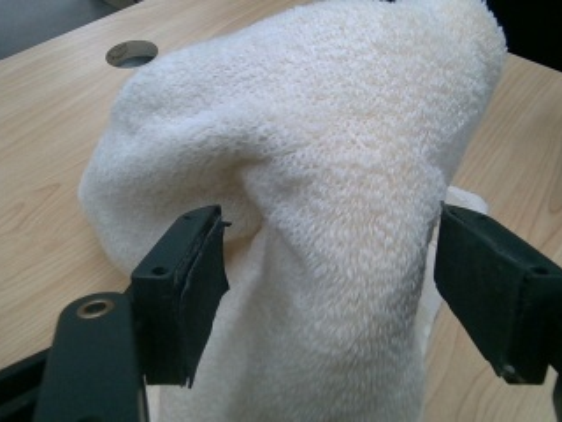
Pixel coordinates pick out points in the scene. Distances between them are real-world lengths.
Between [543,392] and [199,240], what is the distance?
0.663 feet

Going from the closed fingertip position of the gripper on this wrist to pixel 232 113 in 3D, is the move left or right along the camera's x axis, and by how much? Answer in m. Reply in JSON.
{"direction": "left", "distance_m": 0.026}

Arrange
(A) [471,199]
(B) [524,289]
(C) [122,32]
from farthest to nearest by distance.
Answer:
(C) [122,32] → (A) [471,199] → (B) [524,289]

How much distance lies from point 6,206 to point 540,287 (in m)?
0.306

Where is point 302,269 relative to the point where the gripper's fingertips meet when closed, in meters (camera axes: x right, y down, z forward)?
(-0.008, 0.006, -0.027)

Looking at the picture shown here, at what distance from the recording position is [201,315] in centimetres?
8.1

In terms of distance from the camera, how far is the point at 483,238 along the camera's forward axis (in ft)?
0.258

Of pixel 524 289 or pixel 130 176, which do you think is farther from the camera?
pixel 130 176

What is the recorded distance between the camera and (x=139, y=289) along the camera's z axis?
6.9cm

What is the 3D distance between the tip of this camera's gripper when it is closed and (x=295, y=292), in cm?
2.1

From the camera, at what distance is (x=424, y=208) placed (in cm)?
8.4

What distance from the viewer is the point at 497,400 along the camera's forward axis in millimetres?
186

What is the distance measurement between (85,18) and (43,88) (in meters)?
1.541

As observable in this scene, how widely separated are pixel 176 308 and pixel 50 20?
76.66 inches

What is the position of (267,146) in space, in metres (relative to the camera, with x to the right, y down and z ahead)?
(-0.003, -0.015, 0.091)

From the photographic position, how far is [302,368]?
99 millimetres

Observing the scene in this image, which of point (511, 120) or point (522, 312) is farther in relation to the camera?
point (511, 120)

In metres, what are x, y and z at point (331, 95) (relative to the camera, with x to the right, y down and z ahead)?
(0.014, -0.032, 0.107)

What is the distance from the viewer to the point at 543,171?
0.918ft

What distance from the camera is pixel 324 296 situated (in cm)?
8.5

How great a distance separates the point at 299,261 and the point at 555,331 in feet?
0.163

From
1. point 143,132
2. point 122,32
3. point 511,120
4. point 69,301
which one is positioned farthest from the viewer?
point 122,32

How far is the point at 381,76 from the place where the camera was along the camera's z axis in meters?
0.107

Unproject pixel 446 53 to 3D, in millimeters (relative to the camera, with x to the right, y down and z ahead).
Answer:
(49, -47, 112)

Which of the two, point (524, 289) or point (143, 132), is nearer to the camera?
point (524, 289)

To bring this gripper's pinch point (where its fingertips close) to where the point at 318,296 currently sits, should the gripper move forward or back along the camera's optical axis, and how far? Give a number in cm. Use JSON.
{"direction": "back", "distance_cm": 2.5}

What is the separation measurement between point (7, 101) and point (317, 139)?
1.140ft
